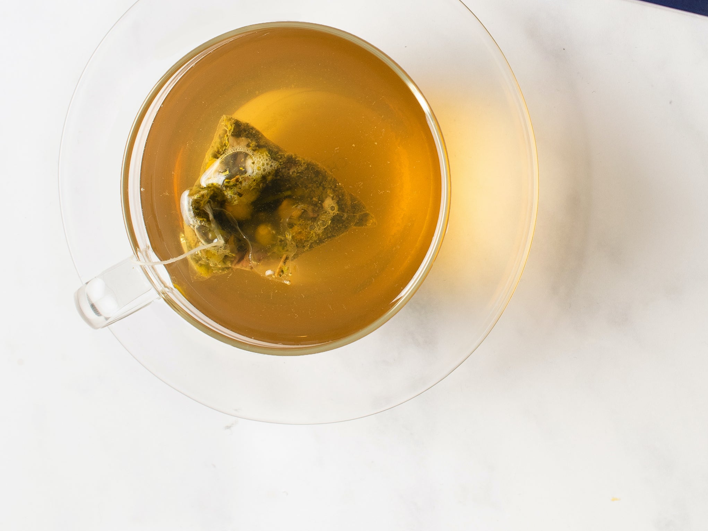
Work out how far the glass teacup located at (278, 191) is from the glass saucer located at (457, 113). Answer in millimeters.
Answer:
62 millimetres
Would a ruler show the glass teacup as wider than 200 millimetres? True or false?
Answer:
false
Estimate how far from the lens the glass teacup is. Answer in millimeters.
Answer:
351 millimetres
